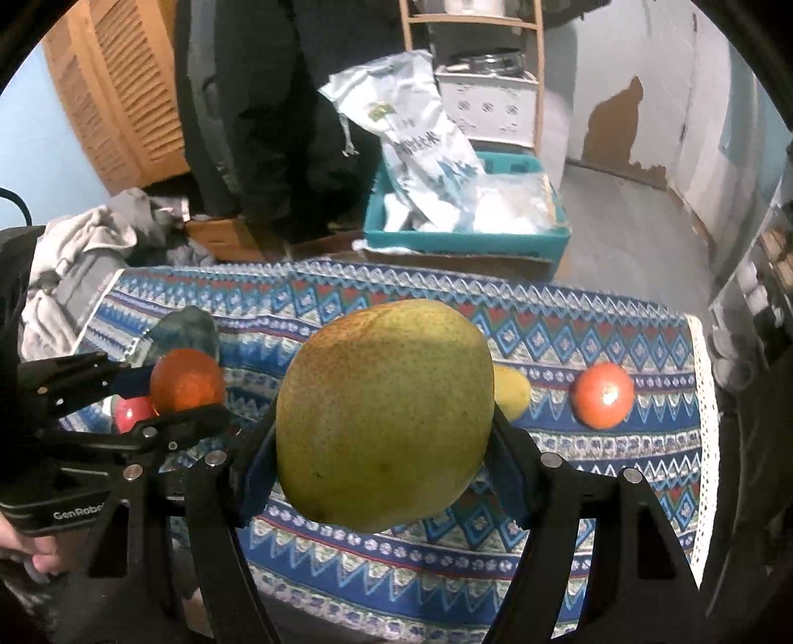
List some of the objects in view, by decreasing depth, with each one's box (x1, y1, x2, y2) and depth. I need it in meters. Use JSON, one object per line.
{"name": "white storage basket", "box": [436, 66, 538, 148], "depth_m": 0.509}
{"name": "white plastic bag", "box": [320, 50, 484, 231], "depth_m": 0.470}
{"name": "white plastic bag", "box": [472, 172, 558, 235], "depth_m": 0.451}
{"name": "teal plastic bin", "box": [364, 152, 570, 275], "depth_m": 0.442}
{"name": "yellow lemon", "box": [494, 365, 531, 423], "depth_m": 0.247}

